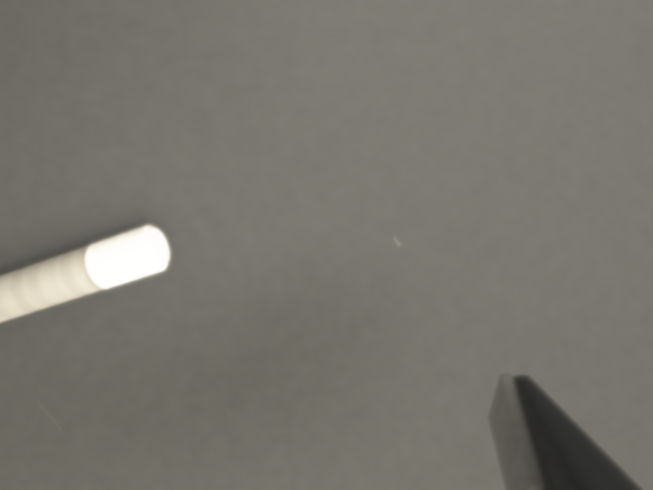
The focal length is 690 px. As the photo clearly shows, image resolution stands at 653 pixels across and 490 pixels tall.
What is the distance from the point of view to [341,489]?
207 millimetres

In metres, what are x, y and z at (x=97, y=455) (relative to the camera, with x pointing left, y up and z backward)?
(0.065, -0.060, -0.192)

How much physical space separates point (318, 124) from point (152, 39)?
0.032 meters

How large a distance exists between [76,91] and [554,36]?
0.260ft

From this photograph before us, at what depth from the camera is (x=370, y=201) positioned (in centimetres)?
13.5

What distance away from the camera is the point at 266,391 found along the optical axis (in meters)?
0.174

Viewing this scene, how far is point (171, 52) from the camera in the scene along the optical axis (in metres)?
0.112

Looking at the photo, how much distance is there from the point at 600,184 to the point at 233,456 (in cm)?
12.1

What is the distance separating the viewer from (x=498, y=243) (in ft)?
0.469

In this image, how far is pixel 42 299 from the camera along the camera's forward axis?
0.136 metres

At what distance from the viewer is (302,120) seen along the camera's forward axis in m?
0.122

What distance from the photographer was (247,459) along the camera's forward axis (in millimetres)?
195

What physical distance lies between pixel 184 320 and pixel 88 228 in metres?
0.032

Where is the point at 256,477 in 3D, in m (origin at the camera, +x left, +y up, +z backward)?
(0.020, -0.068, -0.201)

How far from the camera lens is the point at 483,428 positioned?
0.614 ft

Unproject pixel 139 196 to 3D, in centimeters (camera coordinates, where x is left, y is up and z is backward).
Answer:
(3.6, 0.9, -13.2)
